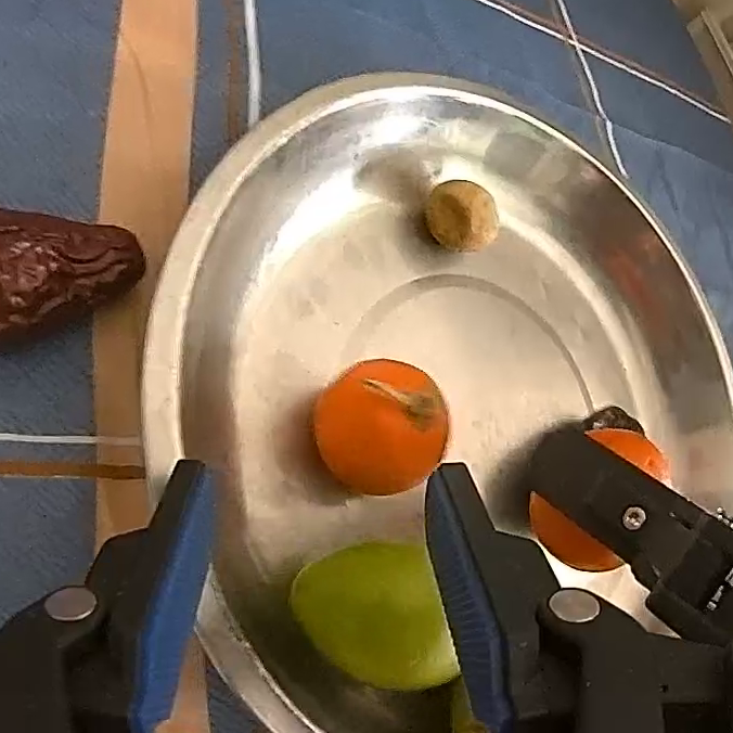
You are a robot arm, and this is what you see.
distance camera the small brown kiwi-like fruit at <462, 221>
A rough figure will do.
~9 inches.
Check whether the width of the small brown kiwi-like fruit at <462, 221> is under 2 inches. (yes/no)
Yes.
What's the distance between the wrinkled dried date at <10, 275> and the small brown kiwi-like fruit at <462, 221>? A rough figure will do.
~6 inches.
